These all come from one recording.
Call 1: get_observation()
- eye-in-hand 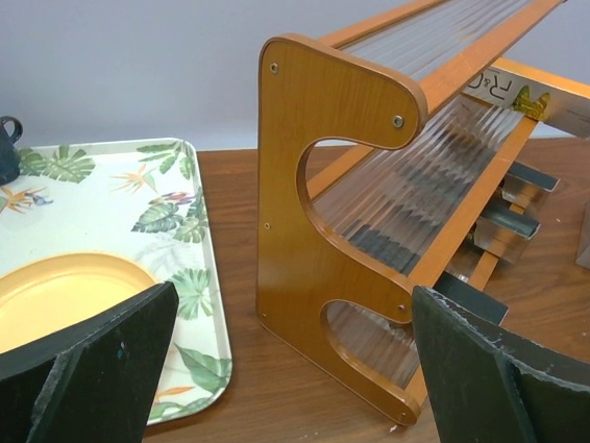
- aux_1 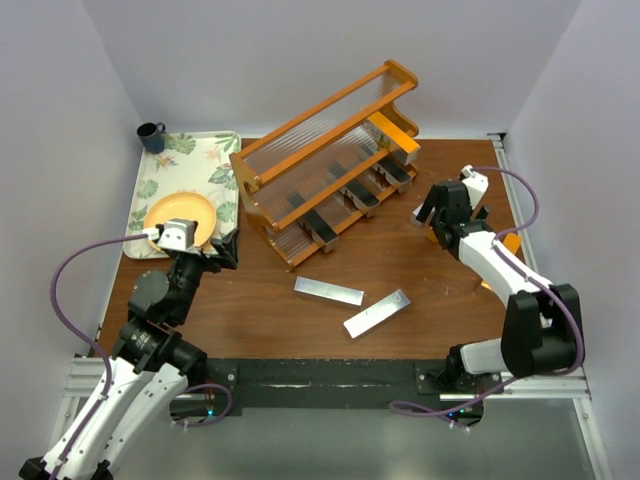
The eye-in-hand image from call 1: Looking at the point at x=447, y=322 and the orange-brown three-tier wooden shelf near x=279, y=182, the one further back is the orange-brown three-tier wooden shelf near x=279, y=182.
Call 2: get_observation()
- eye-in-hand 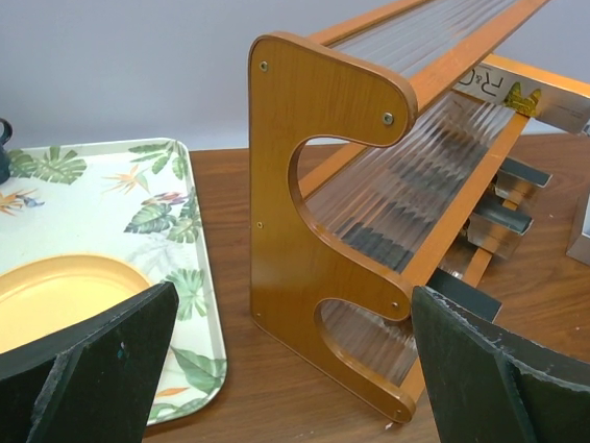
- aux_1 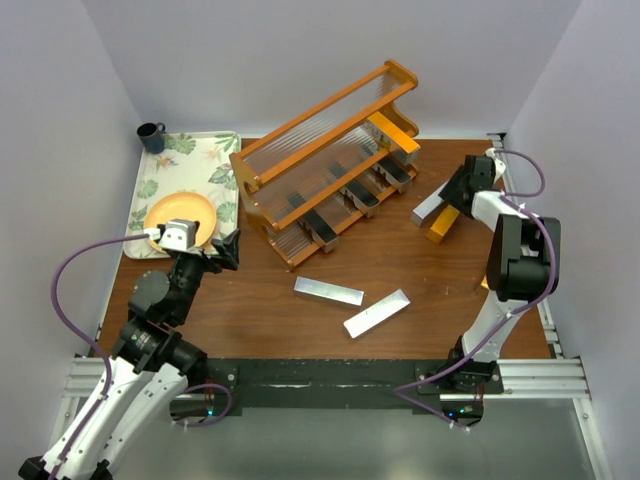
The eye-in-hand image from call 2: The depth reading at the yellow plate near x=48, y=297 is 43.9 cm.
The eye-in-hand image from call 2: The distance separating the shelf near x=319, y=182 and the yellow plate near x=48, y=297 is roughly 31.2 cm.
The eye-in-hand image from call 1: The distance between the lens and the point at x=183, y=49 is 60.0 cm.
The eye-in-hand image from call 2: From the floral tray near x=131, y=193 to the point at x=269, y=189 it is 34.7 cm.
